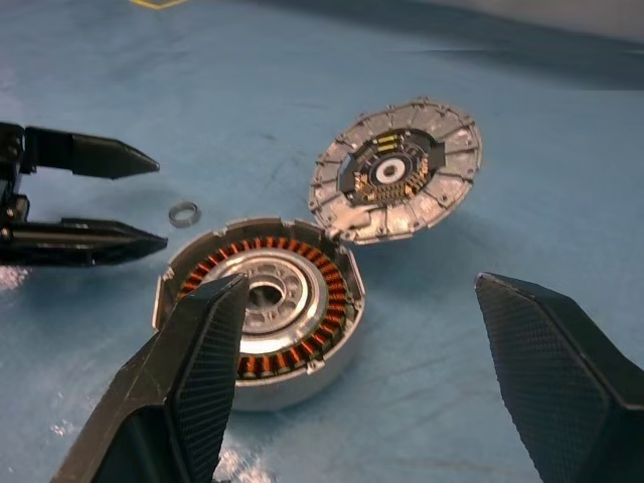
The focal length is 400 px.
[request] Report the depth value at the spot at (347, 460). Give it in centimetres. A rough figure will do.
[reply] I'd say 16 centimetres.
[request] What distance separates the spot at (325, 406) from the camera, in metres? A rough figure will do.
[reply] Roughly 0.18 metres.
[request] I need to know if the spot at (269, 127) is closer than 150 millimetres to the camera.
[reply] No
